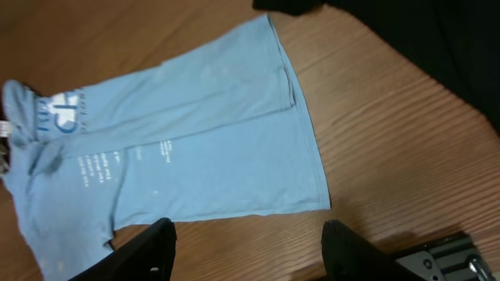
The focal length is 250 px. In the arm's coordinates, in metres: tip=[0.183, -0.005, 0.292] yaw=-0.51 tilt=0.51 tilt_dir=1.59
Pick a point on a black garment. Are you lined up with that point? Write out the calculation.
Black garment: at (443, 31)
Spot straight below the gripper: (302, 164)
Gap right in the picture ≈ 0.183 m
Gap up in the picture ≈ 0.183 m
Picture right, in the arm's axes = (cos(yaw), sin(yaw)) = (cos(-0.51), sin(-0.51)) = (0.873, -0.488)
Picture up, in the arm's axes = (-sin(yaw), cos(yaw)) = (0.488, 0.873)
Move = gap right × picture right + gap up × picture up = 0.183 × (0.873, -0.488) + 0.183 × (0.488, 0.873) = (0.249, 0.070) m
Target = tip + move = (0.183, -0.005) + (0.249, 0.070) = (0.432, 0.065) m
Length of the move = √(0.249² + 0.070²) = 0.259 m
Lined up (within 0.02 m)? 0.259 ≥ 0.02, so no
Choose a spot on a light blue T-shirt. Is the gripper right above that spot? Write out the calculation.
Light blue T-shirt: at (177, 141)
Spot straight below the gripper: (302, 164)
Gap right in the picture ≈ -0.217 m
Gap up in the picture ≈ 0.032 m
Picture right, in the arm's axes = (cos(yaw), sin(yaw)) = (cos(-0.51), sin(-0.51)) = (0.873, -0.488)
Picture up, in the arm's axes = (-sin(yaw), cos(yaw)) = (0.488, 0.873)
Move = gap right × picture right + gap up × picture up = -0.217 × (0.873, -0.488) + 0.032 × (0.488, 0.873) = (-0.174, 0.134) m
Target = tip + move = (0.183, -0.005) + (-0.174, 0.134) = (0.009, 0.129) m
Length of the move = √((-0.174)² + 0.134²) = 0.220 m
Lined up (within 0.02 m)? 0.220 ≥ 0.02, so no
